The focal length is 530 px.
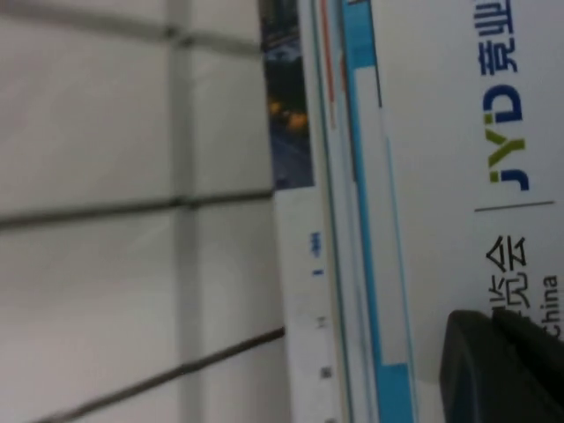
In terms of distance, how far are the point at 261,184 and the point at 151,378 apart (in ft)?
0.268

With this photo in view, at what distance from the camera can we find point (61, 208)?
0.493ft

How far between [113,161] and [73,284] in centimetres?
3.8

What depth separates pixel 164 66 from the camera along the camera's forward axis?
178 mm

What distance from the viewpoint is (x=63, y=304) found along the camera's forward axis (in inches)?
5.83

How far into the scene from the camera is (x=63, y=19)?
156 millimetres

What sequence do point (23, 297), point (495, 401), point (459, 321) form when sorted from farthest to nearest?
point (23, 297) → point (459, 321) → point (495, 401)

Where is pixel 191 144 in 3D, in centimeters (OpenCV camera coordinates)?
(-3.0, -2.6, 18.3)

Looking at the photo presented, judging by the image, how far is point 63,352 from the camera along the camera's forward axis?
147mm

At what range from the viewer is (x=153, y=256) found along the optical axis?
170 millimetres

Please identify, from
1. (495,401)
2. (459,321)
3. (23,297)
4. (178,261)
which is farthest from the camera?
(178,261)

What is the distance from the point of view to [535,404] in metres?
0.076

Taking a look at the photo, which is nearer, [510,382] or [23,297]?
[510,382]

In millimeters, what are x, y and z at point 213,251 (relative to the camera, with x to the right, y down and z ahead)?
(-23, 12, 186)

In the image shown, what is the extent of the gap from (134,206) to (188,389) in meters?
0.062

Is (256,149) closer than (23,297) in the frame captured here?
No

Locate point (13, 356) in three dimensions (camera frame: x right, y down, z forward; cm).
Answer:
(-6.8, 3.6, 13.8)

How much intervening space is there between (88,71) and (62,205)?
0.041 m

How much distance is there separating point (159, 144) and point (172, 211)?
22 millimetres

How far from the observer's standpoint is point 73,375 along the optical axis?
0.487 ft

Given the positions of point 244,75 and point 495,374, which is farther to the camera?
point 244,75

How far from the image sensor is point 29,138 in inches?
5.70
